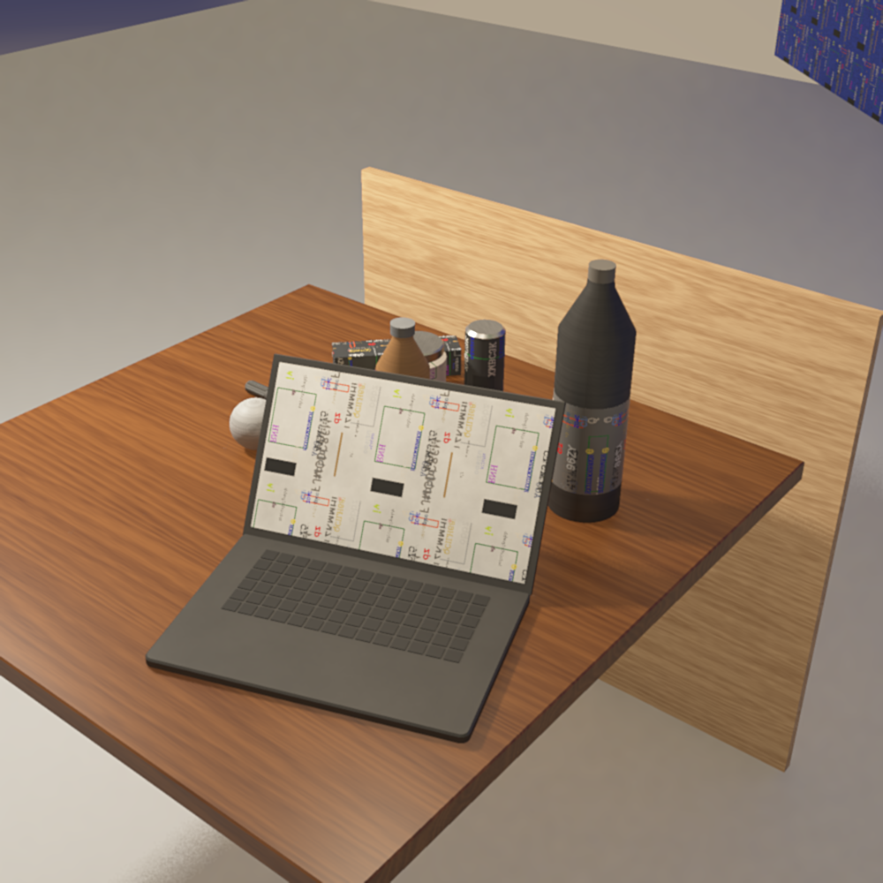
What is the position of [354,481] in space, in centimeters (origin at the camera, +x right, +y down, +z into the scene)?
(-9.8, 4.5, 140.0)

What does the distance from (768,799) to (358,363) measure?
96.3cm

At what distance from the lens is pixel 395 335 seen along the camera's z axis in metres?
1.487

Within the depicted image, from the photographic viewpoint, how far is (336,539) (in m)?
1.403

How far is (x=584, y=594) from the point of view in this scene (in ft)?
4.470

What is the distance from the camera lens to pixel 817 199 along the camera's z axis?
14.278 ft

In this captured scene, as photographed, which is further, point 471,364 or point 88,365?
point 88,365

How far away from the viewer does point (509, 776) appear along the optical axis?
6.662ft

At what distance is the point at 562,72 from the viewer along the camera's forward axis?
5768 millimetres

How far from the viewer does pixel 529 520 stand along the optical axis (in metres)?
1.346

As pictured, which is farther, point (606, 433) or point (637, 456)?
point (637, 456)

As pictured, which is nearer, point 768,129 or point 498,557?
point 498,557

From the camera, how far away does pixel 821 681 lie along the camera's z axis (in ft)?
7.327

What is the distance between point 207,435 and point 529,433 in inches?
19.66

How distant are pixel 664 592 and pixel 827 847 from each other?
79.2 centimetres

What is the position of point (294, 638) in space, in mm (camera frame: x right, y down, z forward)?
(-150, 202, 1276)

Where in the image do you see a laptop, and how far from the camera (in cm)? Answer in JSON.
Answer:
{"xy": [377, 548], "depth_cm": 139.0}

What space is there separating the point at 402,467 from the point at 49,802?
98.7 cm
